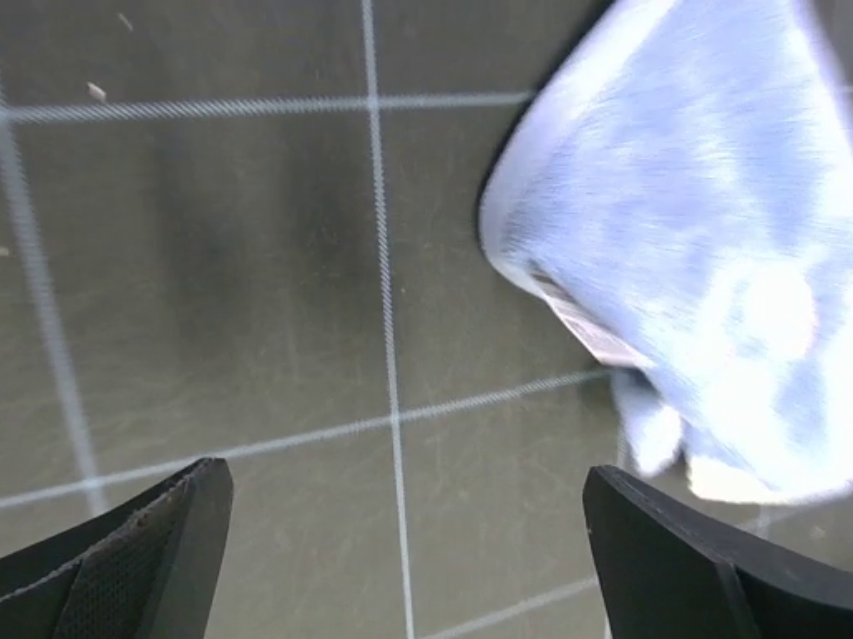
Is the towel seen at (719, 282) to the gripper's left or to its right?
right

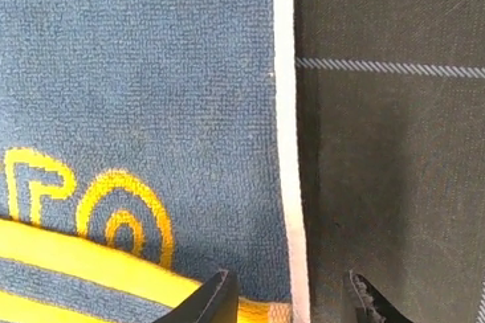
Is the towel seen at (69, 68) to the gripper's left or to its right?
left

